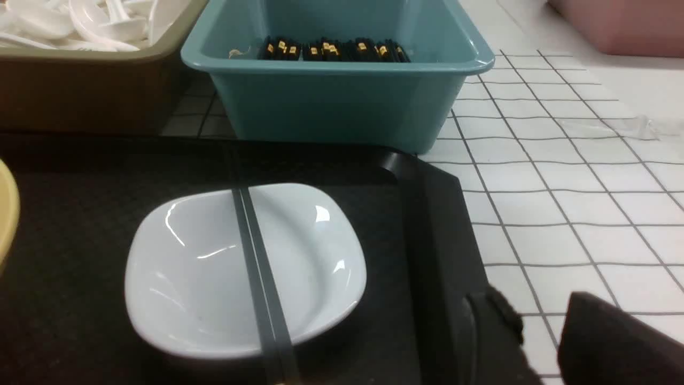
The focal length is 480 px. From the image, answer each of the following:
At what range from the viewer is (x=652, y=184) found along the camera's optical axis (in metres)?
0.396

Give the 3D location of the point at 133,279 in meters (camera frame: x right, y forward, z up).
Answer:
(-0.115, 0.257, -0.041)

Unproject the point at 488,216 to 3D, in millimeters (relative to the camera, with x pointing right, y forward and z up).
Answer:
(101, 360, -11)

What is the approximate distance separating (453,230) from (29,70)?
333mm

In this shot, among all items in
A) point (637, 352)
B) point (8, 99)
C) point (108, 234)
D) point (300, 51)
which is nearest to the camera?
point (637, 352)

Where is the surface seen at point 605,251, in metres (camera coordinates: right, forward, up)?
(0.174, 0.335, -0.034)

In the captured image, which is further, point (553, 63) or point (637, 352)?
point (553, 63)

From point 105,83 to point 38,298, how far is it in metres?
0.173

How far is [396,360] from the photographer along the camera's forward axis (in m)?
0.258

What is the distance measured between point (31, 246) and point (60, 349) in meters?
0.093

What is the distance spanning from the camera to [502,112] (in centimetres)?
48.6

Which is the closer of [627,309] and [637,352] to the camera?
[637,352]

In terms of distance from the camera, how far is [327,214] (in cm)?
30.6

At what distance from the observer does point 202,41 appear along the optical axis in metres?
0.364

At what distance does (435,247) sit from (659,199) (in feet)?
0.712

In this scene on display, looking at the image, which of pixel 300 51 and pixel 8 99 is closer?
pixel 8 99

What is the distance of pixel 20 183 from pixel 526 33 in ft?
2.001

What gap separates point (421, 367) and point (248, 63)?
22.8cm

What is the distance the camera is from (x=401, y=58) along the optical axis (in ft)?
1.834

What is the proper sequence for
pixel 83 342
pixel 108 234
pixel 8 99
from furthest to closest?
pixel 8 99
pixel 108 234
pixel 83 342

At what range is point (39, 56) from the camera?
0.350 meters

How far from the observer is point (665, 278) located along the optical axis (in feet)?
1.038

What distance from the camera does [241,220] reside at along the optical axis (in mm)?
314
